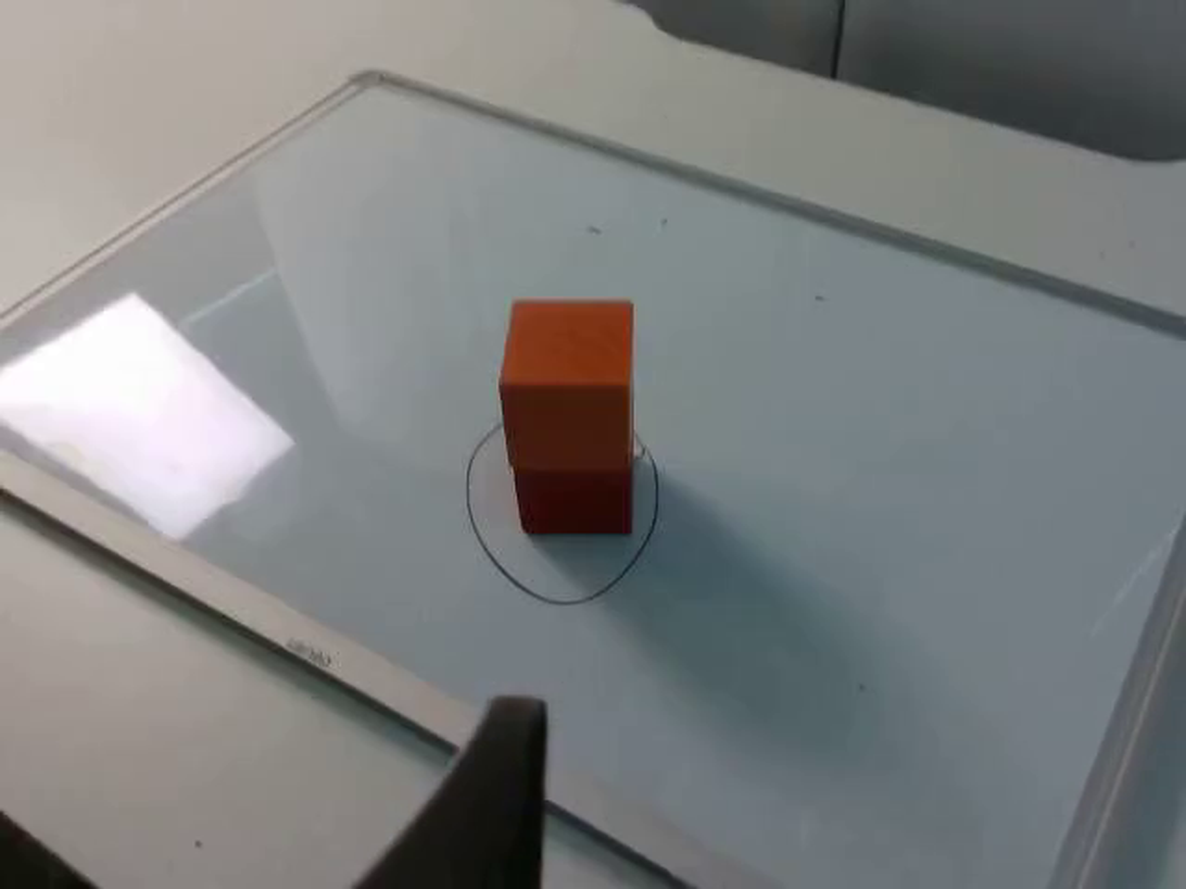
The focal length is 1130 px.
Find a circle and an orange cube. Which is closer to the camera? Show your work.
Circle: pixel (562, 569), depth ≈ 48.0 cm
Orange cube: pixel (566, 393), depth ≈ 41.7 cm
Compare the depths: 41.7 < 48.0
Closer: orange cube
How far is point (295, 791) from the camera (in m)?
0.421
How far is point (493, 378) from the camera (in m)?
0.564
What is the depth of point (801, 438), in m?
0.529
